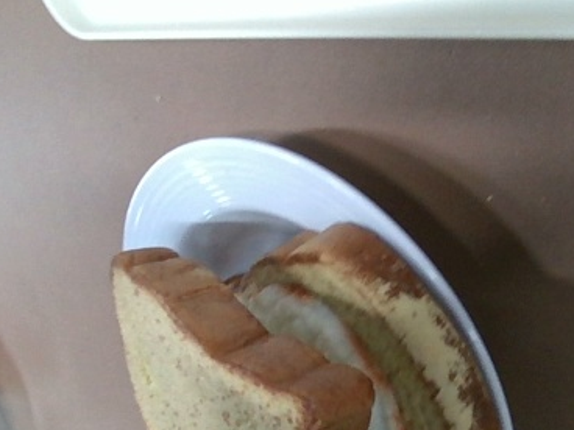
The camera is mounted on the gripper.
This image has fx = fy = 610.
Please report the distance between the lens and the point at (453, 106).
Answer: around 20.0 cm
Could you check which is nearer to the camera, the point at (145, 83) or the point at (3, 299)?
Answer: the point at (145, 83)
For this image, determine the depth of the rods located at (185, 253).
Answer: no rods in this image
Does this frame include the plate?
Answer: yep
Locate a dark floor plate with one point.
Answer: not in frame
